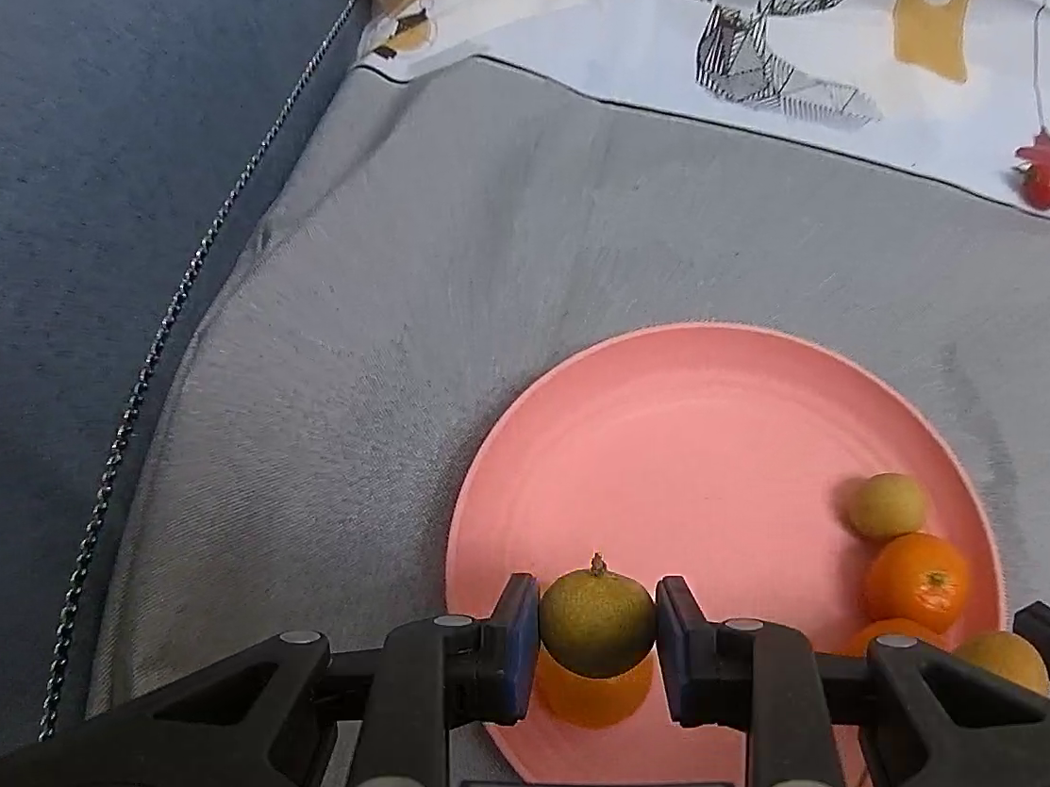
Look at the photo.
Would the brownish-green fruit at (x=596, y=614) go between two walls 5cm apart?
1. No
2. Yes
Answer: 2. Yes
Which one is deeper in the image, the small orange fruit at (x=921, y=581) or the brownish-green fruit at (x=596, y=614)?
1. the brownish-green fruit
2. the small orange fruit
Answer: 2. the small orange fruit
